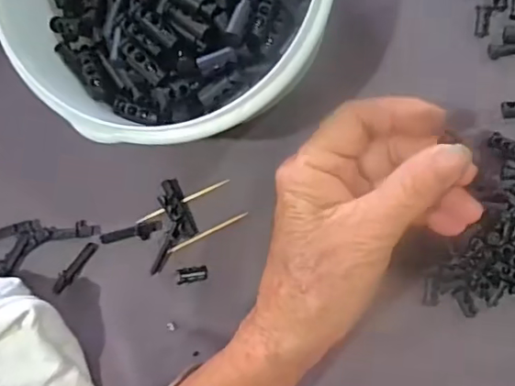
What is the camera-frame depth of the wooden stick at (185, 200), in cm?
31.5
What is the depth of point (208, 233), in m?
0.311
